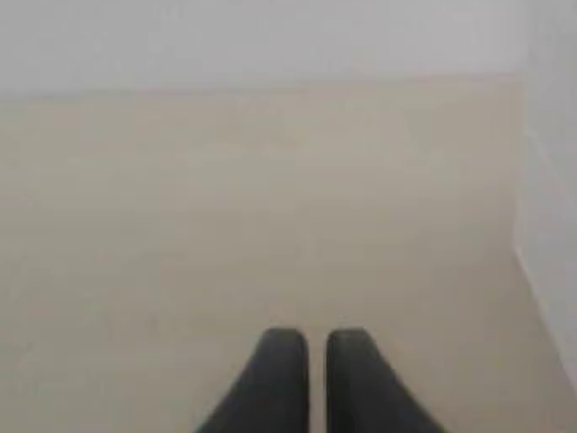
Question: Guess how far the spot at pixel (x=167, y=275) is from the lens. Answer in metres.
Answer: 0.485

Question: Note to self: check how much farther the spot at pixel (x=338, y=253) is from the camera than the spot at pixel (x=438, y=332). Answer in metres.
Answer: 0.067

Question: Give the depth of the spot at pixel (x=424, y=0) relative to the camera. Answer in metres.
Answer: 0.679

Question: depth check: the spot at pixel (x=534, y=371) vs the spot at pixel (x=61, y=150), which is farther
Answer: spot at pixel (x=61, y=150)

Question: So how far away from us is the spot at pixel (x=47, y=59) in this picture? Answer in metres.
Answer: 0.701

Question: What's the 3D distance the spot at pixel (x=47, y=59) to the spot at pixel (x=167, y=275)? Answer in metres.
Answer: 0.302

